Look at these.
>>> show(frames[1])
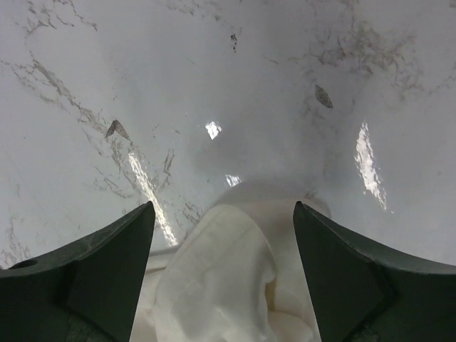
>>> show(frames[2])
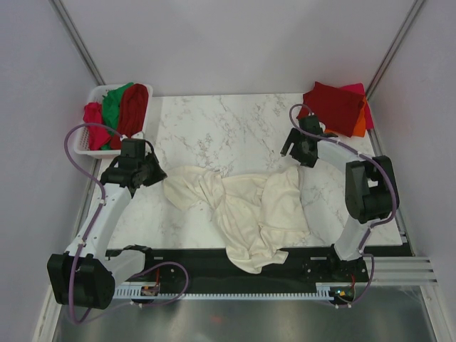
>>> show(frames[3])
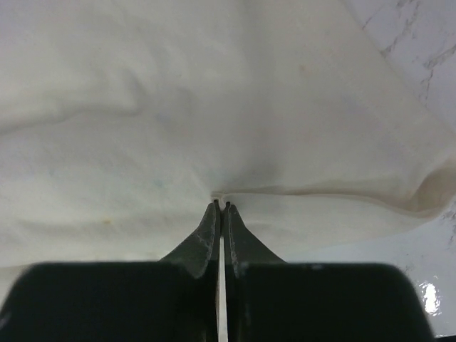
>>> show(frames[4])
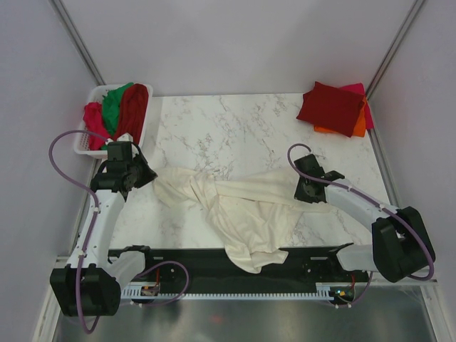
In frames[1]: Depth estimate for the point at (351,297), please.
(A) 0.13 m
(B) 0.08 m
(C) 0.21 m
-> (B) 0.08 m
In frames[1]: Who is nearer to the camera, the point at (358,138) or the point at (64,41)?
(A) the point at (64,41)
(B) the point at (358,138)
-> (B) the point at (358,138)
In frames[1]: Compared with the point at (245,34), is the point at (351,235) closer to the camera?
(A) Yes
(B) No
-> (A) Yes
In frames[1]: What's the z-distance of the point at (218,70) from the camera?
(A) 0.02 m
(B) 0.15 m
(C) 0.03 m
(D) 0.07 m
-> (B) 0.15 m
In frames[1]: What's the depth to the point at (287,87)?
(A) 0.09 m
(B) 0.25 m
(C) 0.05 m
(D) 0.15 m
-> (D) 0.15 m
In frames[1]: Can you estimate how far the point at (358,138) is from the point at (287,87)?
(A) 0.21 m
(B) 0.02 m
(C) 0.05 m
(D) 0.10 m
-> (C) 0.05 m
